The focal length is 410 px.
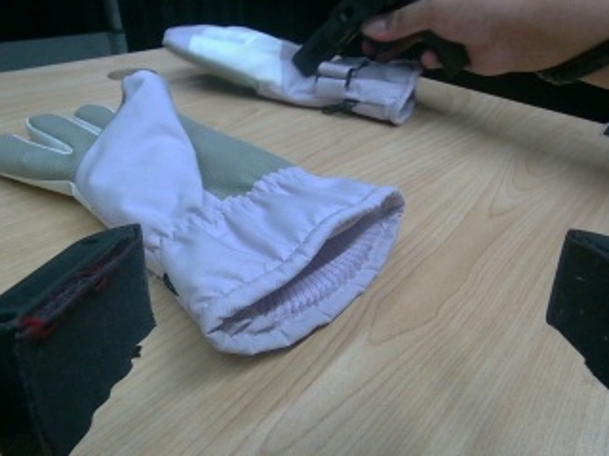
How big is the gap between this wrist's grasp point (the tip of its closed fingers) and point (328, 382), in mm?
59

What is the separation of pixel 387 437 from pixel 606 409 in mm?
81

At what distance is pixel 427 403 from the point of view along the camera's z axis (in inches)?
5.61

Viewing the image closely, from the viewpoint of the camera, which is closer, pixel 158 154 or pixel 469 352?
pixel 469 352

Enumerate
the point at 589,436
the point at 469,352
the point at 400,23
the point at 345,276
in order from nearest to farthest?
the point at 589,436 < the point at 469,352 < the point at 345,276 < the point at 400,23

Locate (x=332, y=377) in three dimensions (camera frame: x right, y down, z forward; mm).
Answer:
(10, 54, 150)

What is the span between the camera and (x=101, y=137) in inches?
8.56

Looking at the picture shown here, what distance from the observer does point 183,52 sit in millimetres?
390

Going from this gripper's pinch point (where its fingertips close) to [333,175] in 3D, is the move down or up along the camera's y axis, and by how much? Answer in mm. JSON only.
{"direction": "up", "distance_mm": 43}

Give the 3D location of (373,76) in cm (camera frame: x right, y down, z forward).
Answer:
(6.0, -13.0, 35.4)

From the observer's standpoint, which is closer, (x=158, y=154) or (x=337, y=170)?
(x=158, y=154)

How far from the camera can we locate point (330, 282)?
0.18m

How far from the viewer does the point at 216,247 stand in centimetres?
15.6

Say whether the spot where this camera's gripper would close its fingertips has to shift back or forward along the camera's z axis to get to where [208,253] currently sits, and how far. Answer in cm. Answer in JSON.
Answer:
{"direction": "forward", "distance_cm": 3.9}

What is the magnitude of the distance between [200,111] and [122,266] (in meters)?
0.31

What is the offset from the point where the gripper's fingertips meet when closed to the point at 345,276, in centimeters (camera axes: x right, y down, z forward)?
(0.7, 1.4, 6.9)

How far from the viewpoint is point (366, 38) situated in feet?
1.14

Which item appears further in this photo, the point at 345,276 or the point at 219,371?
the point at 345,276

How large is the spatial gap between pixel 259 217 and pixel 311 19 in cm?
55.7

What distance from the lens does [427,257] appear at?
8.24 inches

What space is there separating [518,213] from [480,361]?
12.6 cm

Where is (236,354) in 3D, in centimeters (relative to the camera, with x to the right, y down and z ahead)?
(-2.5, 4.8, 15.6)

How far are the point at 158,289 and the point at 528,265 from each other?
18.0 cm

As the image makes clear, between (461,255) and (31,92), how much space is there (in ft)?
1.32

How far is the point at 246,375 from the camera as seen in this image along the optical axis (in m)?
0.15

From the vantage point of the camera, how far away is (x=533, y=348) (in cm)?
16.4

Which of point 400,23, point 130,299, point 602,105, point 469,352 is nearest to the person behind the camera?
point 130,299
